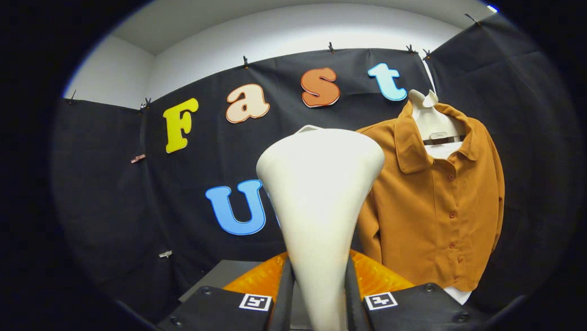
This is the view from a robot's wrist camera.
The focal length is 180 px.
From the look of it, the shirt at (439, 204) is 29.0 centimeters from the camera.
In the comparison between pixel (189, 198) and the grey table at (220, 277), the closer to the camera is the grey table at (220, 277).
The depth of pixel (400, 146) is 31.2 centimeters.
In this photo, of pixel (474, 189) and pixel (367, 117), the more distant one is pixel (367, 117).
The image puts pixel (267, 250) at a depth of 90.2 centimeters.
